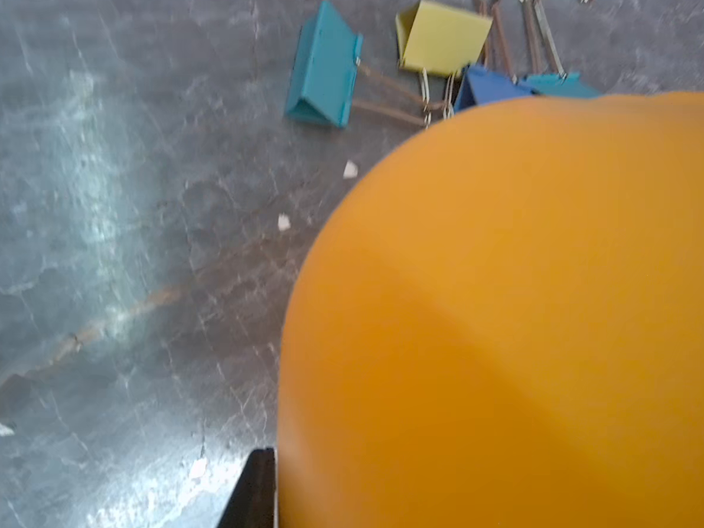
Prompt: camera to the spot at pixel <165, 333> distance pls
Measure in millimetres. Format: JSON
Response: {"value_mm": 175}

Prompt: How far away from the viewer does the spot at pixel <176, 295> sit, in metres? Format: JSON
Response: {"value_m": 0.177}

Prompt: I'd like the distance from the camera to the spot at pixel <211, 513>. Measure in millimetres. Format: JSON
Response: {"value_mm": 182}

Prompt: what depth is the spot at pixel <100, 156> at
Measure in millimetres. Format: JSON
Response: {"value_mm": 164}

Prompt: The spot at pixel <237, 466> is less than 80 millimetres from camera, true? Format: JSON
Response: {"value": false}

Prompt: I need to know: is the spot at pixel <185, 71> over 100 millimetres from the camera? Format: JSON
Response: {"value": true}

